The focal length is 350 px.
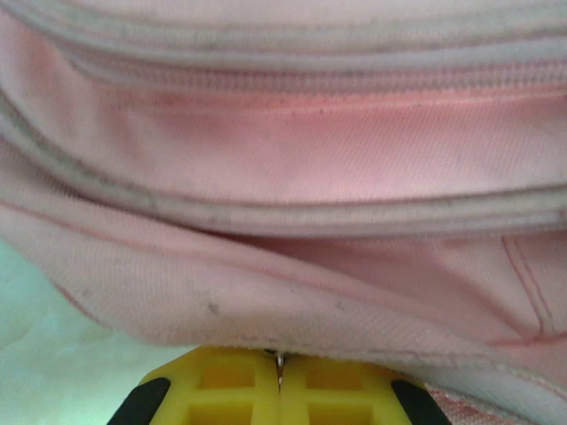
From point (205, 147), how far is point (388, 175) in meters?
0.041

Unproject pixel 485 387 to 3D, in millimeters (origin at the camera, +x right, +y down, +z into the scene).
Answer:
(39, 32, 65)

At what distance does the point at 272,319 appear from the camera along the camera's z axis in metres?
0.068

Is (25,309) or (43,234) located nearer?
(43,234)

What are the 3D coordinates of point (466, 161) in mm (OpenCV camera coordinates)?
(41, -12, 75)

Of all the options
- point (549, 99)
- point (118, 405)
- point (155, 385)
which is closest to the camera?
point (155, 385)

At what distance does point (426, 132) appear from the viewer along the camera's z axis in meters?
0.077

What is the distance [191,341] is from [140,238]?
26 millimetres

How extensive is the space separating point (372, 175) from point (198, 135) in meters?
0.040

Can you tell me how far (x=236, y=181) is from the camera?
7.6 cm

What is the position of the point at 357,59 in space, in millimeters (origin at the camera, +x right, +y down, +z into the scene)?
(17, -33, 73)

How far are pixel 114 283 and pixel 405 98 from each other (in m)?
0.076

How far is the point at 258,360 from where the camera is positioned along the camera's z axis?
71mm

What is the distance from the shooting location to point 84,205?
8.4 centimetres

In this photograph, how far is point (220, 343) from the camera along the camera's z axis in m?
0.071

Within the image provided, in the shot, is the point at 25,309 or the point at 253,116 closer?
the point at 253,116

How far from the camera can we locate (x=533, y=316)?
0.263 feet

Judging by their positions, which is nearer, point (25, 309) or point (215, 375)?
point (215, 375)

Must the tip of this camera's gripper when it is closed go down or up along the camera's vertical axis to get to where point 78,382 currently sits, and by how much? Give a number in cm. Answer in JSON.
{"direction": "down", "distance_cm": 2.5}

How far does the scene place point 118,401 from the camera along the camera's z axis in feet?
0.397

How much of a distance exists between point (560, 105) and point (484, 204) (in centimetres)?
3.5

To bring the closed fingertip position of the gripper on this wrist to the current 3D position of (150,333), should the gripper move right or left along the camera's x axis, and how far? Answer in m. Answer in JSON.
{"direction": "left", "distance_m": 0.027}

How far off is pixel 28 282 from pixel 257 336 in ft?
0.342

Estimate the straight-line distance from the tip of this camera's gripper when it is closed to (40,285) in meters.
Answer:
0.094

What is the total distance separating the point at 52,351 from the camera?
0.124 m

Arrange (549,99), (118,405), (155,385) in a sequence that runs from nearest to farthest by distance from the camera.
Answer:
(155,385), (549,99), (118,405)

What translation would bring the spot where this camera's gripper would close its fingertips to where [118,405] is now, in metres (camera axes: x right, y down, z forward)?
(-0.057, 0.032, 0.027)
